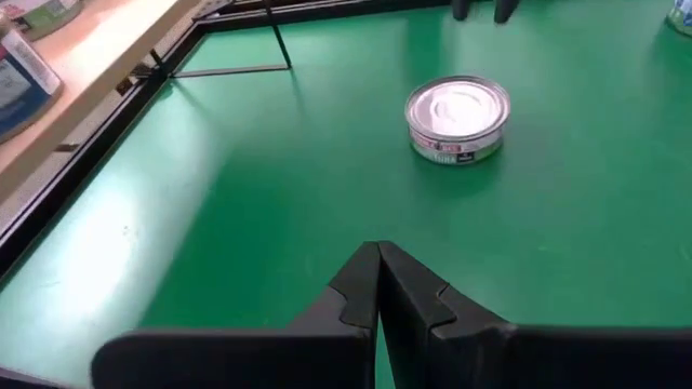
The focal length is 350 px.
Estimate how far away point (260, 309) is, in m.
0.259
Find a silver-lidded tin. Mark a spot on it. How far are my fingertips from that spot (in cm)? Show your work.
Where the fingertips would meet: at (381, 259), depth: about 11.0 cm
Silver-lidded tin: at (457, 107), depth: about 30.2 cm
Forward = object depth - fingertip depth = 30.2 - 11.0 = 19.2 cm
Right of the fingertips: about 8.4 cm
Down from the fingertips: about -9.8 cm
Straight-line distance = sqrt(forward^2 + right^2 + down^2) = sqrt(19.2^2 + 8.4^2 + (-9.8)^2) = 23.1 cm
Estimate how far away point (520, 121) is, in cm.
31.7
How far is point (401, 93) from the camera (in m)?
0.380
